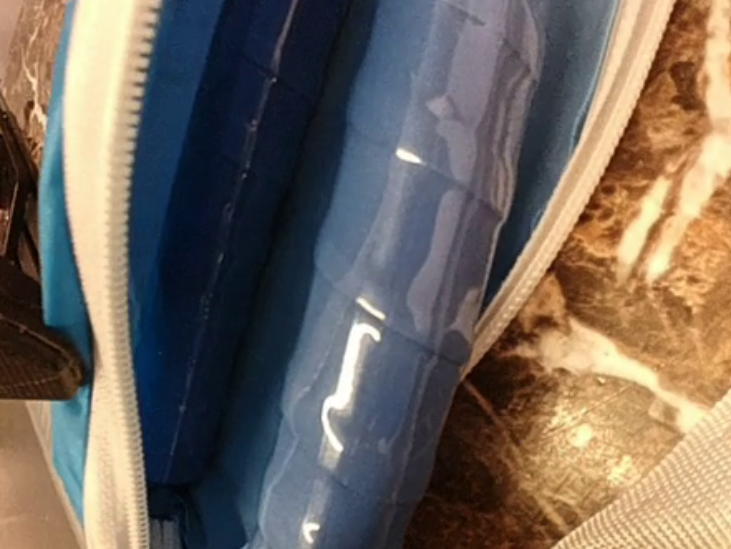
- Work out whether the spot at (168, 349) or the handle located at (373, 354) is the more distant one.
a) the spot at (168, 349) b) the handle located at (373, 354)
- a
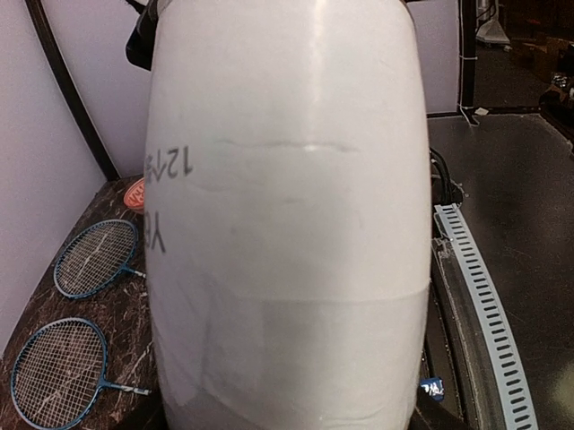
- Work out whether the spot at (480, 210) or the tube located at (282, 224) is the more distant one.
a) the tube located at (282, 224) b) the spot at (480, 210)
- b
